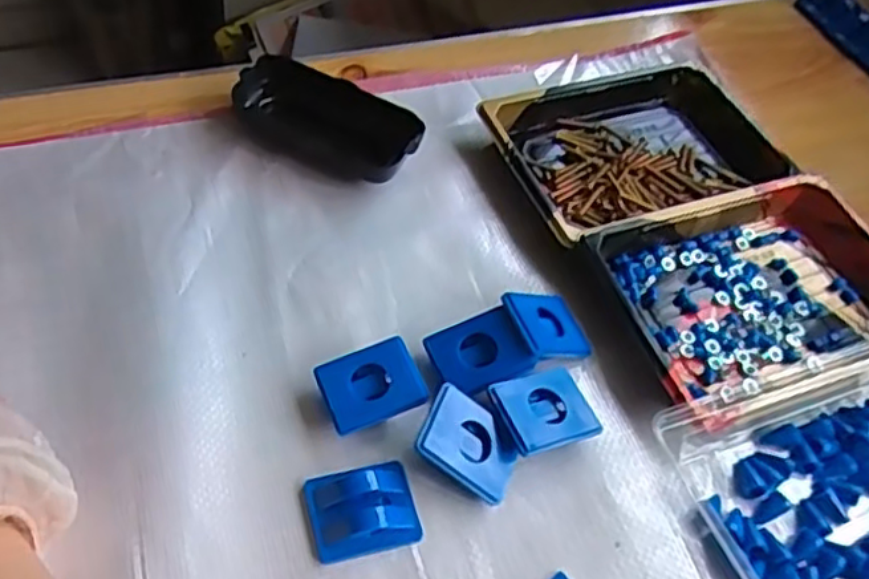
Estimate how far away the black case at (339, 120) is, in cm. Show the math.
Endpoints: (240, 70), (413, 154)
Physical size ≈ 11.3 cm
Apparent size = √((413 − 240)² + (154 − 70)²) = 192 px
Focal length ≈ 770 px
Distance = focal length × physical size / apparent size = 770 × 11.3 / 192 = 45.3 cm
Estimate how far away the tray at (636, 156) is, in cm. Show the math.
Endpoints: (477, 108), (798, 171)
Physical size ≈ 19.6 cm
Apparent size = √((798 − 477)² + (171 − 108)²) = 327 px
Distance = focal length × physical size / apparent size = 770 × 19.6 / 327 = 46.2 cm
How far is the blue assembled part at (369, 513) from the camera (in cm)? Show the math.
Endpoints: (307, 524), (413, 499)
Physical size ≈ 4.5 cm
Apparent size = √((413 − 307)² + (524 − 499)²) = 109 px
Distance = focal length × physical size / apparent size = 770 × 4.5 / 109 = 31.8 cm
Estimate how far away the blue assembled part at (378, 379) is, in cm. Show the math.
Endpoints: (325, 403), (418, 367)
Physical size ≈ 4.6 cm
Apparent size = √((418 − 325)² + (403 − 367)²) = 100 px
Distance = focal length × physical size / apparent size = 770 × 4.6 / 100 = 35.4 cm
